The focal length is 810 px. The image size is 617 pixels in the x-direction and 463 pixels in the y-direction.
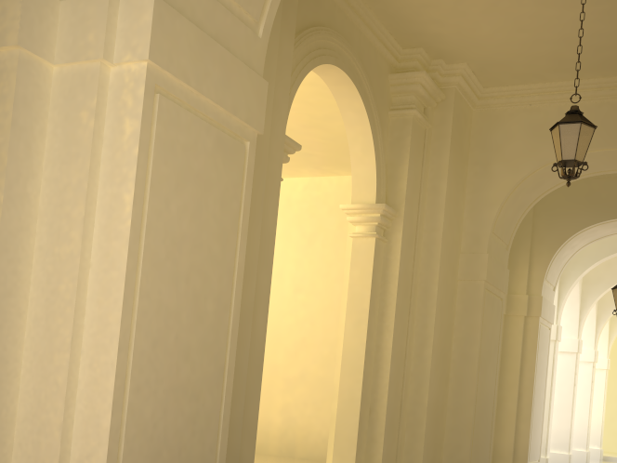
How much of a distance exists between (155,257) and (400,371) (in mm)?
6913

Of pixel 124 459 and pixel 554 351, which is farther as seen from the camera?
pixel 554 351

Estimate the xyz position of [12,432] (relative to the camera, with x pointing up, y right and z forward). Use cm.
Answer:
(-131, -194, 520)

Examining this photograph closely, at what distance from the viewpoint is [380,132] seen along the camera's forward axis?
11.7 meters

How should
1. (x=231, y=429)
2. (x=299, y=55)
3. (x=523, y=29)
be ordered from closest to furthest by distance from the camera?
(x=231, y=429) < (x=299, y=55) < (x=523, y=29)

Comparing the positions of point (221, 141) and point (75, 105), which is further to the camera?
point (221, 141)

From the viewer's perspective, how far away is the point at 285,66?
28.5 feet

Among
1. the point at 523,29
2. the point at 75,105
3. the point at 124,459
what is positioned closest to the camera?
the point at 124,459

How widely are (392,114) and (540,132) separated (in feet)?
8.26

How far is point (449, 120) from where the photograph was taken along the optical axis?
1263cm

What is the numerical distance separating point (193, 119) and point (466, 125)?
8088 mm

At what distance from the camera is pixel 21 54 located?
5.45m

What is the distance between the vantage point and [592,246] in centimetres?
2170

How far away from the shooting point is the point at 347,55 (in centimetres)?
1074

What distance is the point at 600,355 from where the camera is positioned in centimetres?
3171

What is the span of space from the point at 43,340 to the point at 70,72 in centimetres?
178

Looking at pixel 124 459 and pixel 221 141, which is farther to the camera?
pixel 221 141

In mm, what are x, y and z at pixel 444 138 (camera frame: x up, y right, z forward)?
(1374, 2046, 12597)

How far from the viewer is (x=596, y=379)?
31.6 meters

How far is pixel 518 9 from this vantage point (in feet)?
35.4

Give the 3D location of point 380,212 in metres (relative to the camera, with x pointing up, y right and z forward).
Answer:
(0.25, 1.00, 11.44)

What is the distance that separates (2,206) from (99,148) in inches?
28.6

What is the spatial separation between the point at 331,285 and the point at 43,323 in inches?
550
